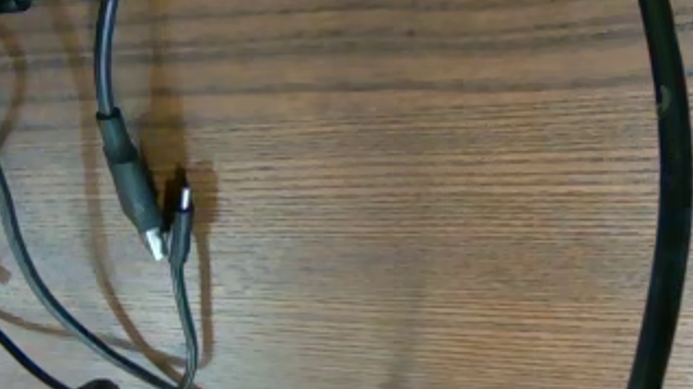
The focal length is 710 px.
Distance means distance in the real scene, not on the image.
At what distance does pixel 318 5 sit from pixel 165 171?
74mm

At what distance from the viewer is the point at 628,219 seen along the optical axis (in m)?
0.169

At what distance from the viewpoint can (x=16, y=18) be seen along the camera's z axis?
0.658 ft

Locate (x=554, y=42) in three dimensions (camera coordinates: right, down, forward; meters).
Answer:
(0.046, -0.034, 0.153)

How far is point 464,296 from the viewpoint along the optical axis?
0.198 meters

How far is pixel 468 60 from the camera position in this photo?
0.162 meters

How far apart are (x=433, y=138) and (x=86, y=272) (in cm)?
13.7

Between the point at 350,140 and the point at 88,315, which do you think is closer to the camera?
the point at 350,140

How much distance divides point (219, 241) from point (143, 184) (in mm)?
29

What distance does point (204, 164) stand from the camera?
0.205 meters

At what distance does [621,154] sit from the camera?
161mm

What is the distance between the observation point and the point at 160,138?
8.08 inches

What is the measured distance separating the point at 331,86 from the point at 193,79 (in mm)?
39

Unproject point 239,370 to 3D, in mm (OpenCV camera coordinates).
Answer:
(-36, 60, 248)

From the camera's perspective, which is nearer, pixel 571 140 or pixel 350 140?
pixel 571 140

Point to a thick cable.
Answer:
(667, 143)

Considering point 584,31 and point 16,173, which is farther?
point 16,173

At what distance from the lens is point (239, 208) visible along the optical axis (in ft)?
0.687
